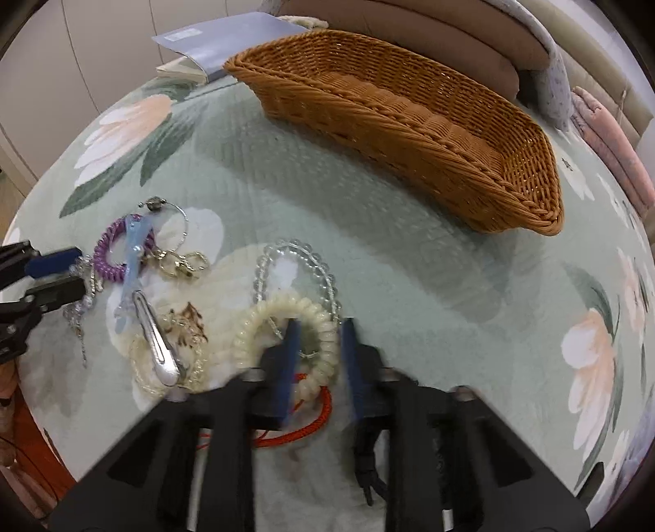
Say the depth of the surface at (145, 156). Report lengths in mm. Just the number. 186
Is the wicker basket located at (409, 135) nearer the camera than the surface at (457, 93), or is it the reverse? wicker basket located at (409, 135)
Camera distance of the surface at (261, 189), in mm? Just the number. 172
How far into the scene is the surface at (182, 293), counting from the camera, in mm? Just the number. 135
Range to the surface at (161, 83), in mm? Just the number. 267
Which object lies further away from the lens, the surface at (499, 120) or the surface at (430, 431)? surface at (499, 120)
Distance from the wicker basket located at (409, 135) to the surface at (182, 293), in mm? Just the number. 159
